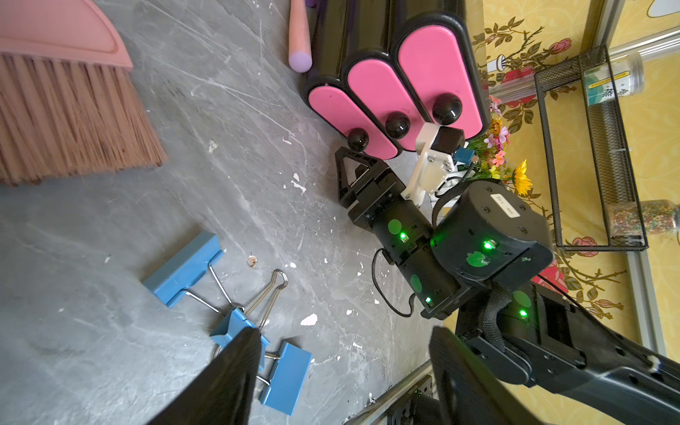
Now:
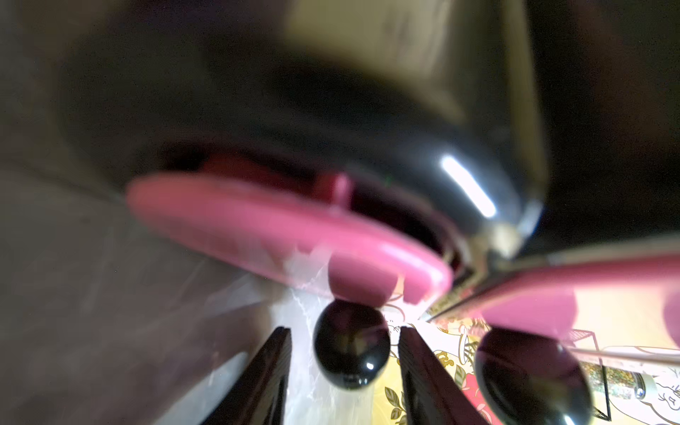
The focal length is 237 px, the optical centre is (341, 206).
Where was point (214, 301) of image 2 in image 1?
[315, 120]
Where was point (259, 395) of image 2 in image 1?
on the gripper
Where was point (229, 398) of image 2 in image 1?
on the gripper
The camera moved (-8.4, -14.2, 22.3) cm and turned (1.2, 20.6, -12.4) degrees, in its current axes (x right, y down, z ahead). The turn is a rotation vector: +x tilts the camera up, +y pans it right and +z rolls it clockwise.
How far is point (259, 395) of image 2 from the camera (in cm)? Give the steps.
Match in image 1: it moves with the camera, so can't triangulate
Depth ≈ 6.8 cm
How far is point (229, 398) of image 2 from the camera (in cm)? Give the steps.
Match in image 1: it moves with the camera, so can't triangulate
Depth ≈ 6.4 cm
